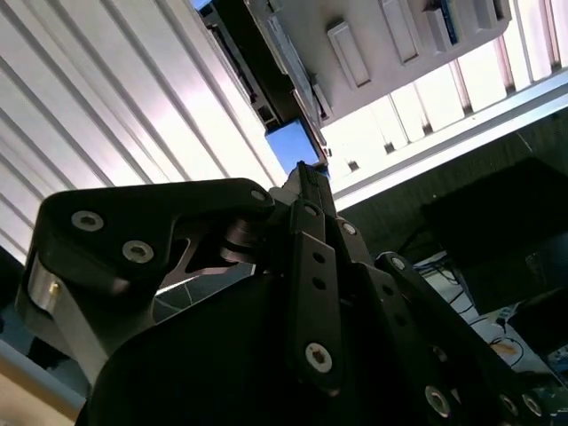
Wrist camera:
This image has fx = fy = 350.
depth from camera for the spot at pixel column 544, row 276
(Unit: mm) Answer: 1008 mm
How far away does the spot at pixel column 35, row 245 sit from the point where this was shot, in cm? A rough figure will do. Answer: 7 cm
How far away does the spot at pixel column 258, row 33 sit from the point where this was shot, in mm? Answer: 164 mm
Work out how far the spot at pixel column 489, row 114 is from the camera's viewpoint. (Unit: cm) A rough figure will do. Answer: 33 cm
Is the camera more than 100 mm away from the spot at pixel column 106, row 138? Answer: Yep
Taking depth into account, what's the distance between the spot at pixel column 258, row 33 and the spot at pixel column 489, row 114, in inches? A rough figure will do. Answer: 11 in
